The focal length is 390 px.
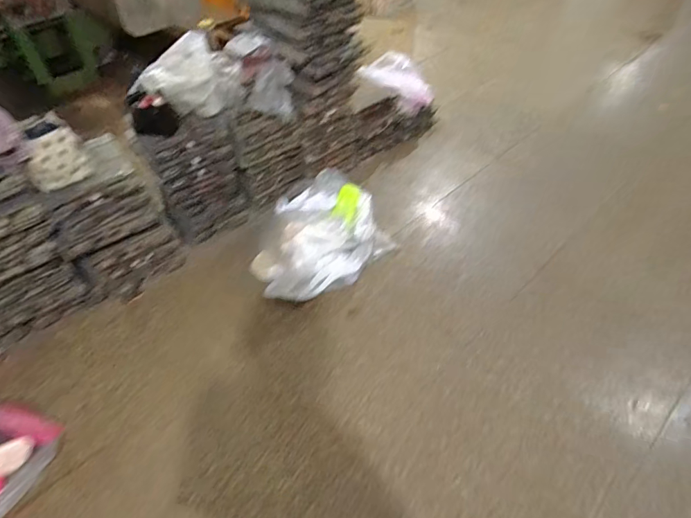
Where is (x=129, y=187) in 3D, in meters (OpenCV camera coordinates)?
(-0.848, -0.282, 1.445)

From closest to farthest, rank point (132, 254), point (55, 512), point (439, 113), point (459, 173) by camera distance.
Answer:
1. point (55, 512)
2. point (132, 254)
3. point (459, 173)
4. point (439, 113)

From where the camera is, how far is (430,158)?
2472mm

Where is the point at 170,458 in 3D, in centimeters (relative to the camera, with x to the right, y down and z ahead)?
(-61.2, 69.1, 129.9)

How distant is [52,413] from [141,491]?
50.9 centimetres

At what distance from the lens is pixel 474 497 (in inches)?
50.00

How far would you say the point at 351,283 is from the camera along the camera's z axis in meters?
1.80

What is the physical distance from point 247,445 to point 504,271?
134.2 centimetres

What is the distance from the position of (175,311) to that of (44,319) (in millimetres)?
558

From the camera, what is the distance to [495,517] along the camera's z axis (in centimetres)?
123.5

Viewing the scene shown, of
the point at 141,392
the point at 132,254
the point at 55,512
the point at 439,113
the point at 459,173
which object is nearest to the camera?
the point at 55,512

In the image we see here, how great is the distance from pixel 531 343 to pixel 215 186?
1561 mm

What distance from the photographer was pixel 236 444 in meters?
1.34

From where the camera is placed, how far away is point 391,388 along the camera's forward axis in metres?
1.49

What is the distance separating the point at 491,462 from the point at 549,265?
95.1 centimetres

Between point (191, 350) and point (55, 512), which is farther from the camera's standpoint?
point (191, 350)

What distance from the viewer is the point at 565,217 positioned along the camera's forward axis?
2000 mm

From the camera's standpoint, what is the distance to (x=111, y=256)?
161.4 cm

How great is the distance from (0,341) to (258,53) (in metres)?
1.64

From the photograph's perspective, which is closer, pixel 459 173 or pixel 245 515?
pixel 245 515

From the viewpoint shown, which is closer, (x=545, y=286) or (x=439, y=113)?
(x=545, y=286)

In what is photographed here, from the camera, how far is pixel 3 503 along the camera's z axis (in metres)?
1.13

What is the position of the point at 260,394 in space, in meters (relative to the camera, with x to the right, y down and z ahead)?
(-0.329, 0.518, 1.470)
